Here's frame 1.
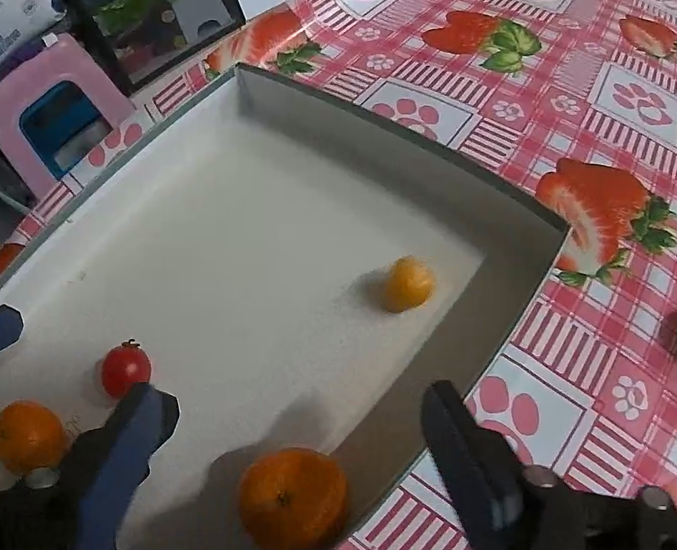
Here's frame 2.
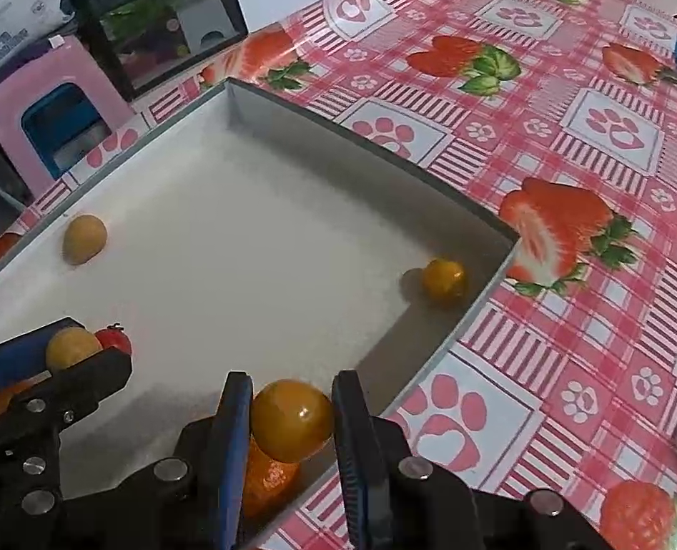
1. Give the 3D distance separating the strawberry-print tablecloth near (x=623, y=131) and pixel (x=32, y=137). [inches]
43.8 inches
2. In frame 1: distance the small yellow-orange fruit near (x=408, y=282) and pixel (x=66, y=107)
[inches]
39.4 inches
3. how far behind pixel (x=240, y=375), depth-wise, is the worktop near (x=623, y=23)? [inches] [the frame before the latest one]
4.1 inches
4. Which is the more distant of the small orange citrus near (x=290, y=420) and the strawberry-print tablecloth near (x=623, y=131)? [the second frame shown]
the strawberry-print tablecloth
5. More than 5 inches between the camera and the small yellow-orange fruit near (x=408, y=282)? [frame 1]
yes
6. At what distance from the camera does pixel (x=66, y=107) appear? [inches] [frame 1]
32.5 inches
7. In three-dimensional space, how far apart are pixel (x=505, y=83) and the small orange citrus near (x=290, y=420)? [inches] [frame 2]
11.7 inches
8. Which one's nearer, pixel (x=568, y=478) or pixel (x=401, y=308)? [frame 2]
pixel (x=568, y=478)
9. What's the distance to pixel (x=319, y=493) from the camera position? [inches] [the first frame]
5.0 inches
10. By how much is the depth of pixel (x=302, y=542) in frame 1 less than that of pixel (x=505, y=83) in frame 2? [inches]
6.8 inches
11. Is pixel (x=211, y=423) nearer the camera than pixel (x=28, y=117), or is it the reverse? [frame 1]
pixel (x=211, y=423)
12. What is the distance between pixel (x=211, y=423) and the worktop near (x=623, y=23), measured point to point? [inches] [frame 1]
17.4 inches
